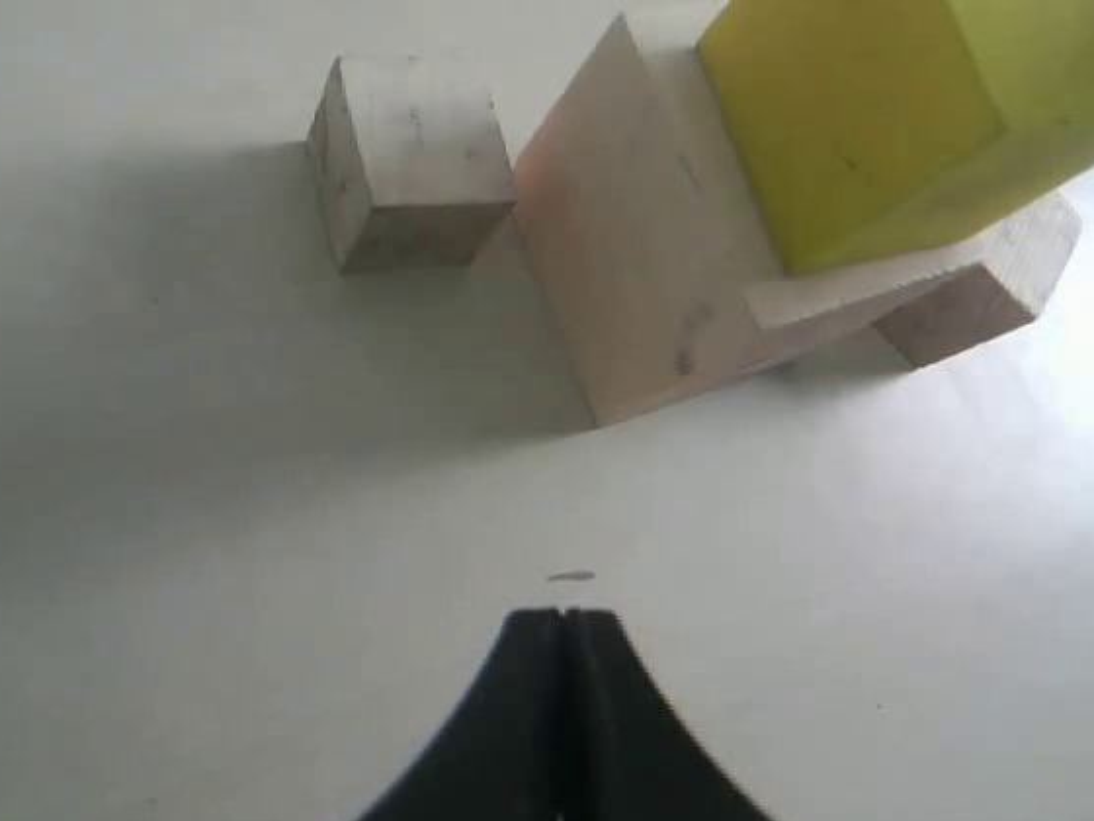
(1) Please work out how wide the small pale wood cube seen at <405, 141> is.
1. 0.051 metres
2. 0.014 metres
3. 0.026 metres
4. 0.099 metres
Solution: 1. 0.051 metres
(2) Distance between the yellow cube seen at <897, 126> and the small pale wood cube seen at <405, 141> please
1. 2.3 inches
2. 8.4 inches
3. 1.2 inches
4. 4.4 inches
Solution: 4. 4.4 inches
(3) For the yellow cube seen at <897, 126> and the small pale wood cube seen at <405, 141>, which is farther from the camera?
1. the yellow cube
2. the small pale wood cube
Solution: 2. the small pale wood cube
